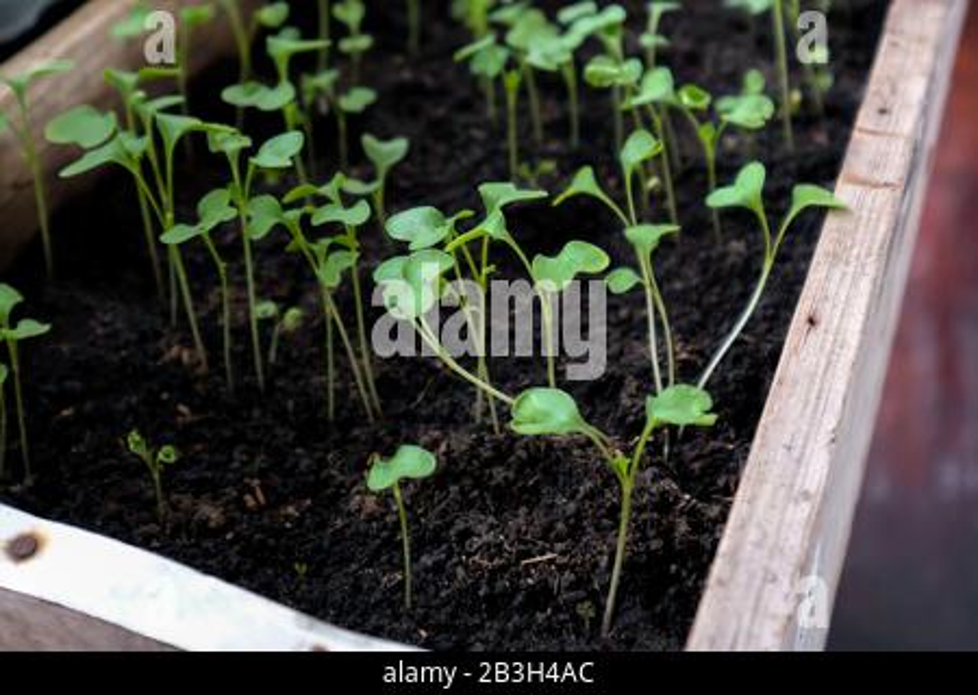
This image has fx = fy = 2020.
1. Need the young sprout near (637, 239)'s length.
5.7 cm
2. how long is the pair of cotyledon leaves near (572, 422)
3.7 cm
3. What's the distance to the young sprout near (637, 239) from the camera position?
43.3 cm
4. Looking at this photo, what's the depth of the pair of cotyledon leaves near (572, 422)?
37.8 cm
5. How far apart are the pair of cotyledon leaves near (572, 422) and the young sprout near (637, 239) in real space, point to point?
6.9 cm
